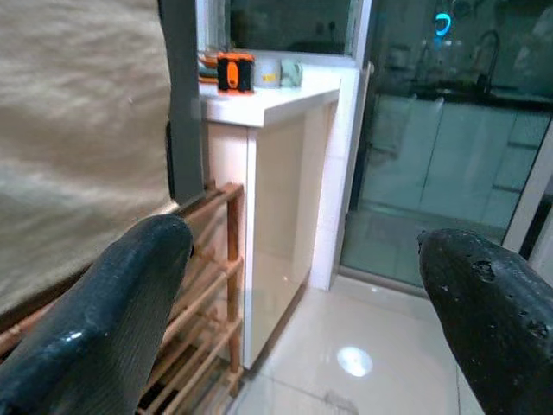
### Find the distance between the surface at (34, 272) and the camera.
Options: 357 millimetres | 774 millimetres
357 millimetres

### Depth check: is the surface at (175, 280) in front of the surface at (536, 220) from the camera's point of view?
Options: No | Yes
Yes

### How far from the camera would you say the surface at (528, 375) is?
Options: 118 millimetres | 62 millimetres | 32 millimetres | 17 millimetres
62 millimetres

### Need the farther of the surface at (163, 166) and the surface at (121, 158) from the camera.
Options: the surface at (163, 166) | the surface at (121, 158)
the surface at (163, 166)

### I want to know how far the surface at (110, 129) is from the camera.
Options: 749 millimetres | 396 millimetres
396 millimetres

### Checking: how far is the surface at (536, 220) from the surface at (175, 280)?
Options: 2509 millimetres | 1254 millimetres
1254 millimetres

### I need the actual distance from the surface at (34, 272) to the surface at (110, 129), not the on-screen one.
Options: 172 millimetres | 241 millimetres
172 millimetres

